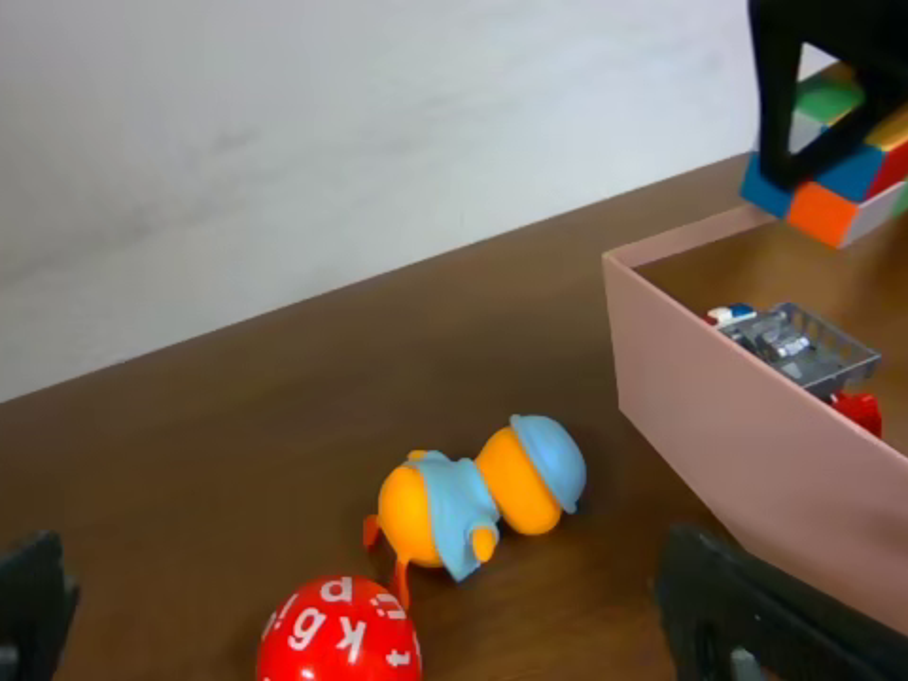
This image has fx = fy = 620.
Consider two statements: the red ball at [339, 636] is to the right of the multicoloured cube at [886, 178], and the red ball at [339, 636] is to the left of the multicoloured cube at [886, 178]. Which statement fails, the first claim or the second claim?
the first claim
If one person said the red ball at [339, 636] is left of the multicoloured cube at [886, 178] and another said the multicoloured cube at [886, 178] is left of the red ball at [339, 636], which claim would be wrong, the first claim or the second claim?
the second claim
